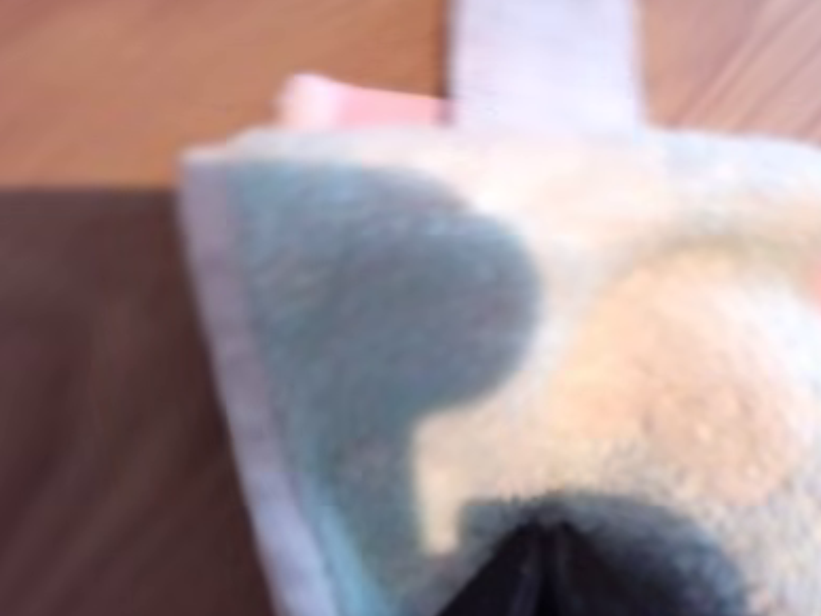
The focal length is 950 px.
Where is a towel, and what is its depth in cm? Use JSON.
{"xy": [707, 382], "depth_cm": 13.5}
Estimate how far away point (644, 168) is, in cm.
14.2
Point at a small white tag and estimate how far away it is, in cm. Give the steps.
Location: (540, 39)
Endpoints: (447, 38), (637, 38)
Apparent span = 637 - 447 = 190 px
Physical span: about 3.2 cm
Depth = focal length * physical span / apparent span = 950 * 3.2 / 190 = 16.0 cm
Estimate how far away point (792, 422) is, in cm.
13.5
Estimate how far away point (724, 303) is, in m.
0.139
